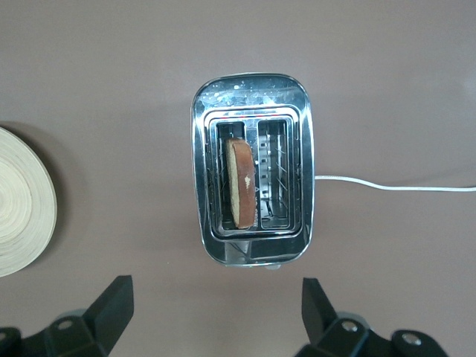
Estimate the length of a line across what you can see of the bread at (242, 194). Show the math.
True span ≈ 10.3 cm
Edge pixels: (238, 139), (246, 228)
Span in pixels = sqrt((246 - 238)^2 + (228 - 139)^2) = 89 px
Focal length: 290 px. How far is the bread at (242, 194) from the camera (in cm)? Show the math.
Depth = focal length * true span / span in pixels = 290 * 10.3 / 89 = 33.6 cm
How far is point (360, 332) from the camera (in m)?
0.101
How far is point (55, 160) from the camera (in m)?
0.550
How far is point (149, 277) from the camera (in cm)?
58.5
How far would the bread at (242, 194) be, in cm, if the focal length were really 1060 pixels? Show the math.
Depth = focal length * true span / span in pixels = 1060 * 10.3 / 89 = 122.7 cm
